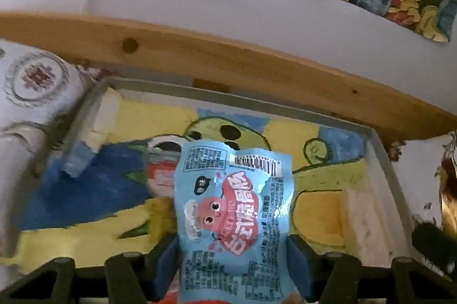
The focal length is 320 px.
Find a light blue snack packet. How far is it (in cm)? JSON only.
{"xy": [231, 198], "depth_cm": 15.4}
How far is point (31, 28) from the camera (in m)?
0.315
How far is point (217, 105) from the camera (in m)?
0.380
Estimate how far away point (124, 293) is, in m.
0.075
